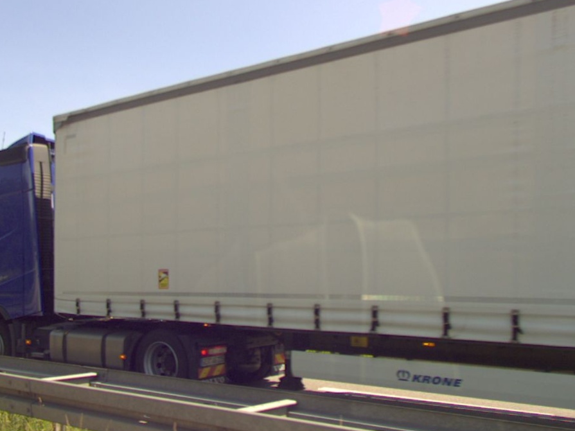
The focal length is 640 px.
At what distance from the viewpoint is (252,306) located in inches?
292

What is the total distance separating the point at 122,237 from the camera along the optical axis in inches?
370

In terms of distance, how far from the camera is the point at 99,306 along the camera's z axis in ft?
28.8

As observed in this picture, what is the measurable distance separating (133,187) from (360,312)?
4.56 metres

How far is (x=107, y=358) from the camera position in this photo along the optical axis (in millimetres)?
8742

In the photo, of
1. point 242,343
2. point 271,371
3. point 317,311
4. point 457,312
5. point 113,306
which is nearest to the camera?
point 457,312

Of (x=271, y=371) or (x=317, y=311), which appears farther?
(x=271, y=371)

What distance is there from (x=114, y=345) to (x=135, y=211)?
2124 millimetres

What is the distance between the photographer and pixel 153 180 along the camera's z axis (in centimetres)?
1034

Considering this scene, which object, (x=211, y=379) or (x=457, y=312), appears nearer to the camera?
(x=457, y=312)

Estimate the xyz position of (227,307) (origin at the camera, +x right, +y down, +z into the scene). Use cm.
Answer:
(-72, 106, 760)

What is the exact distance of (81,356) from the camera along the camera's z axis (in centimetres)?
881

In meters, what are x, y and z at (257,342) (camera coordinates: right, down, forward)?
(-0.45, 1.79, 9.28)

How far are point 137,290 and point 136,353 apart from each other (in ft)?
5.96

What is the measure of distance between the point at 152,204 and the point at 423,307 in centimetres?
520

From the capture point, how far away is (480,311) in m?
6.20

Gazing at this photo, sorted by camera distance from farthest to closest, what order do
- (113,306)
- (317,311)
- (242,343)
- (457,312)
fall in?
(242,343) > (113,306) > (317,311) > (457,312)

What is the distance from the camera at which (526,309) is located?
6.02 m

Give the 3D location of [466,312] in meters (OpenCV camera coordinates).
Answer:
(1.63, 0.89, 6.25)

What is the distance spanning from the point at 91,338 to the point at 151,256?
5.34 ft

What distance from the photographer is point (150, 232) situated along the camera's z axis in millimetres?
10035

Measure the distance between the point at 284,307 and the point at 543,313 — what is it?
255cm

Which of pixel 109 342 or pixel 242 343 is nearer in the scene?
pixel 109 342
